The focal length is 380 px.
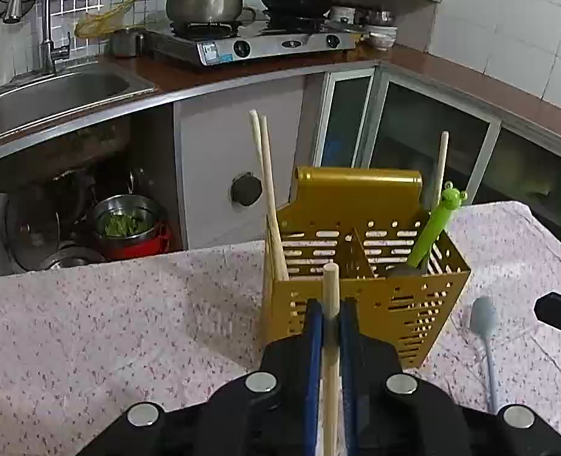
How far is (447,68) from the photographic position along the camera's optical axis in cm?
147.9

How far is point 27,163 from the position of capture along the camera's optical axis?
28.81 inches

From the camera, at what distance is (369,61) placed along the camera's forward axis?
133.9 cm

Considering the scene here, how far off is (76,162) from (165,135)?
256 mm

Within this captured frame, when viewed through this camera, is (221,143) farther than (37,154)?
Yes

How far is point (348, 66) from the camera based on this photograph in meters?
1.28

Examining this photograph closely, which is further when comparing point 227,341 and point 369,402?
point 227,341

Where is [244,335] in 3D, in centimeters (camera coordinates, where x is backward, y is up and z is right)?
(-35.7, -10.4, -3.6)

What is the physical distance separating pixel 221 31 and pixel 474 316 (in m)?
1.05

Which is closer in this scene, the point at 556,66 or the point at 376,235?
the point at 376,235

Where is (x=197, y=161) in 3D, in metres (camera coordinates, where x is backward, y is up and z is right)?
(-1.088, 0.193, -0.247)

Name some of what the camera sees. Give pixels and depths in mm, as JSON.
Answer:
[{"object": "gold perforated caddy", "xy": [374, 298], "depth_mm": 263}, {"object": "floral tablecloth", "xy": [25, 355], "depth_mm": 298}, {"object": "blue spoon", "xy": [485, 332], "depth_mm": 366}, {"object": "frog-topped utensil", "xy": [437, 219], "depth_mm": 300}]

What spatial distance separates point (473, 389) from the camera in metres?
0.31

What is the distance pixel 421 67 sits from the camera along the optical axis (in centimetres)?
140.3

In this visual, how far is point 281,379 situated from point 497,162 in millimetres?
1428

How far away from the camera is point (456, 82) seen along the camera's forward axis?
129.8 centimetres

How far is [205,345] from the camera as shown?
1.120ft

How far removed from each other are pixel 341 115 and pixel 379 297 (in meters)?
1.27
